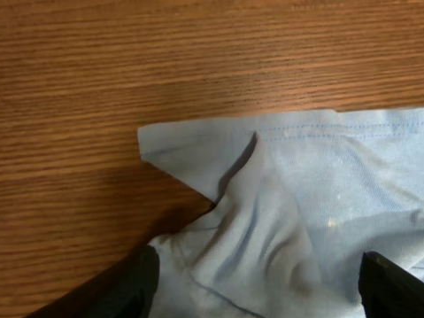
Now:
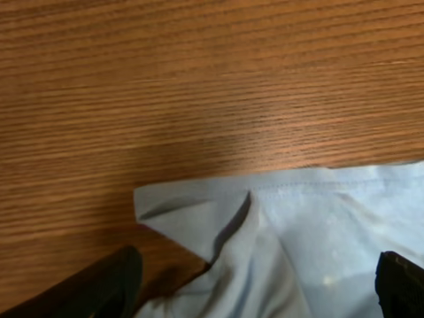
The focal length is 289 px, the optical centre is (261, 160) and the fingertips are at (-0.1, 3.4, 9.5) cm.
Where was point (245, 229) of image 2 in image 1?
[250, 170]
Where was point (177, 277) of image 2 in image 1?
[183, 216]
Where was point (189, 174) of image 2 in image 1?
[194, 114]
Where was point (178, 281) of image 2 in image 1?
[184, 219]
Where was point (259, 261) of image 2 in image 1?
[264, 201]
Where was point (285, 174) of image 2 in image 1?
[291, 117]
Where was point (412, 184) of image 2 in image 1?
[421, 130]
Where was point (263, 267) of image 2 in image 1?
[268, 207]
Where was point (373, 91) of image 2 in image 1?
[386, 32]
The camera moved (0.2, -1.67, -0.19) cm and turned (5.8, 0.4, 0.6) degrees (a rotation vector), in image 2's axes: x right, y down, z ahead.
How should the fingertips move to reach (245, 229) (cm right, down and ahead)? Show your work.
Same point in image 1: (250, 170)
Lens distortion: small
Corrected for the turn = (250, 170) rotated by (-5.8, -0.4, -0.6) degrees = (248, 200)
Disparity in y = 200 − 229 = -29 px
Pixels from centre = 200 − 160 = 40 px
Depth = (focal length × move down − pixels from centre × move ahead) / disparity = (289 × (-1.67) − 40 × (-0.19)) / (-29) = (-482.63 − (-7.6)) / (-29) = -475.03 / (-29) = 16.4 cm
Right of the camera = (x − centre x) × depth / focal length = (245 − 261) × 16.4 / 289 = -0.9 cm
Down from the camera = (y − centre y) × depth / focal length = (229 − 160) × 16.4 / 289 = 3.9 cm
Offset = (right, down, depth) − fingertips = (-0.9, 3.9, 16.4) − (-0.1, 3.4, 9.5) = (-0.8, 0.5, 6.9) cm
Is that point where the fingertips would close? no
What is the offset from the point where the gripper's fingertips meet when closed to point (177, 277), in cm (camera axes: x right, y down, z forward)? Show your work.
Same point in image 1: (183, 216)
Lens distortion: small
Corrected for the turn = (183, 216) rotated by (-5.8, -0.4, -0.6) degrees = (180, 248)
Disparity in y = 248 − 277 = -29 px
Pixels from centre = 248 − 160 = 88 px
Depth = (focal length × move down − pixels from centre × move ahead) / disparity = (289 × (-1.67) − 88 × (-0.19)) / (-29) = (-482.63 − (-16.72)) / (-29) = -465.91 / (-29) = 16.1 cm
Right of the camera = (x − centre x) × depth / focal length = (177 − 261) × 16.1 / 289 = -4.7 cm
Down from the camera = (y − centre y) × depth / focal length = (277 − 160) × 16.1 / 289 = 6.5 cm
Offset = (right, down, depth) − fingertips = (-4.7, 6.5, 16.1) − (-0.1, 3.4, 9.5) = (-4.6, 3.1, 6.6) cm
Is that point where the fingertips would close? no
